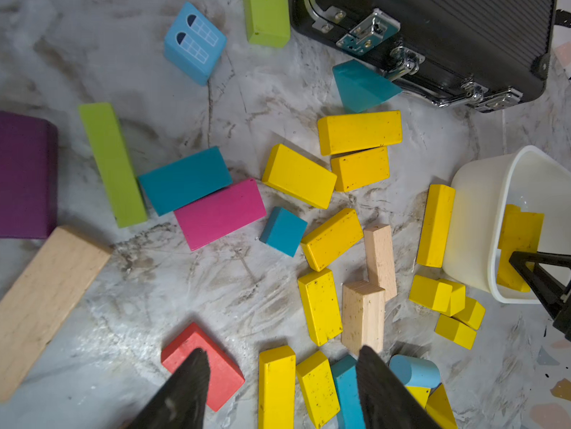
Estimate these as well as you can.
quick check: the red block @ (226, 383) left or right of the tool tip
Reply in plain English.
The red block @ (226, 383) lies to the gripper's left.
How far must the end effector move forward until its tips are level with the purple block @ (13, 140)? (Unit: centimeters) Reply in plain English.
In the gripper's forward direction, the gap from the tips to the purple block @ (13, 140) measures 6.3 cm.
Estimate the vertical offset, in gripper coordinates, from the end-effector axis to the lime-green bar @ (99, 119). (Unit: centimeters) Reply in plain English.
The TCP, moving up or down in the gripper's frame to center on the lime-green bar @ (99, 119), needs to go 7.6 cm up.
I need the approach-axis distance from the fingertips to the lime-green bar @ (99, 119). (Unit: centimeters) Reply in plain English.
Counting only the direction the gripper points, the lime-green bar @ (99, 119) is ahead of the jaw tips by 7.0 cm.
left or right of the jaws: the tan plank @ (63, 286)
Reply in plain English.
To line up with the tan plank @ (63, 286), the gripper must shift left.
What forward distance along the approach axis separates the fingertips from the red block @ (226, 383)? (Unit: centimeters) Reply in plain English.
The remaining forward travel before the fingers are even with the red block @ (226, 383) is 4.9 cm.
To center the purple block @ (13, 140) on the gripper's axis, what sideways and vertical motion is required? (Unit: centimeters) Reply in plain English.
Aligning the claw with the purple block @ (13, 140) in gripper coordinates takes 13.5 cm left and 6.8 cm up.
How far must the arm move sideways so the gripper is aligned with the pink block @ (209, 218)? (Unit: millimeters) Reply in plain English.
Taken left-right from the claw, the pink block @ (209, 218) is located 51 mm left.
